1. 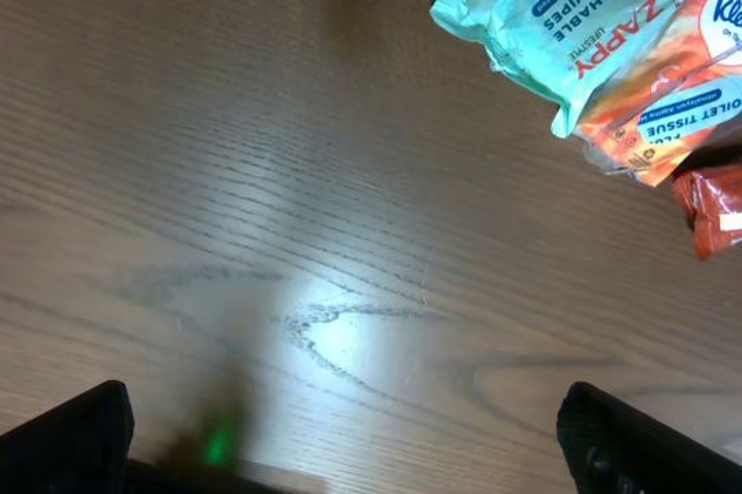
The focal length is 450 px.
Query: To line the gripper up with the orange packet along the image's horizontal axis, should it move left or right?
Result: Right
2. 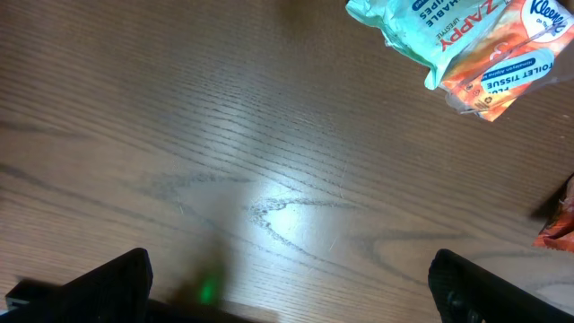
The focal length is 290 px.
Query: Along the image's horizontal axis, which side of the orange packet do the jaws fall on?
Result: Left
